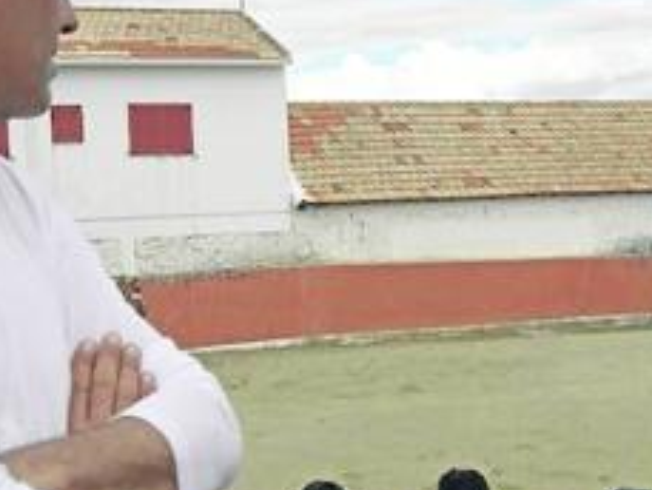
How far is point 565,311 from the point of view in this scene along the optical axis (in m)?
24.8

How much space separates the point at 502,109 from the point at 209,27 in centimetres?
637

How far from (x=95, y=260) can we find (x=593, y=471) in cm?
1038

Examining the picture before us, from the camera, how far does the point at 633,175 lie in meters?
31.1

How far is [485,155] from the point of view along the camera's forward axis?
30967 mm

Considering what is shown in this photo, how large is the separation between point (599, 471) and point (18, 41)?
10.7 meters

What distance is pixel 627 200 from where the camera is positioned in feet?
100

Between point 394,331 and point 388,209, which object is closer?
point 394,331

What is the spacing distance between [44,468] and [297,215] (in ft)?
91.6

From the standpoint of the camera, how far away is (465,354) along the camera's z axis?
21147 millimetres

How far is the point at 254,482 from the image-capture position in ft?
39.1

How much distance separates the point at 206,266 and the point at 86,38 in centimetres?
475

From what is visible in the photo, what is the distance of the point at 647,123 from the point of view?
108 ft

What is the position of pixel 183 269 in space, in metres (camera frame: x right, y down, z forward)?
(-2.62, 0.45, 29.15)

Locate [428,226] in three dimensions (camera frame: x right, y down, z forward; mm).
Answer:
(1933, -348, 29443)

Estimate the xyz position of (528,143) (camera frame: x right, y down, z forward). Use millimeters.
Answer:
(4098, -2048, 31605)

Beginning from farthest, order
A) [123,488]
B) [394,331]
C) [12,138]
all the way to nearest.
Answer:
1. [12,138]
2. [394,331]
3. [123,488]

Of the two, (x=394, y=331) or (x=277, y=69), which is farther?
(x=277, y=69)

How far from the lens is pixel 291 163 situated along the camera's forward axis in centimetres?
2993

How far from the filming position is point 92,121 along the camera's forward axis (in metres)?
28.8

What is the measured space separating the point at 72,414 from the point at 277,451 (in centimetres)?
1196

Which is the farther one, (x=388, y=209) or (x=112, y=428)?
(x=388, y=209)

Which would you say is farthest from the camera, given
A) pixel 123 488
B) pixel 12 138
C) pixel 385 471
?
pixel 12 138
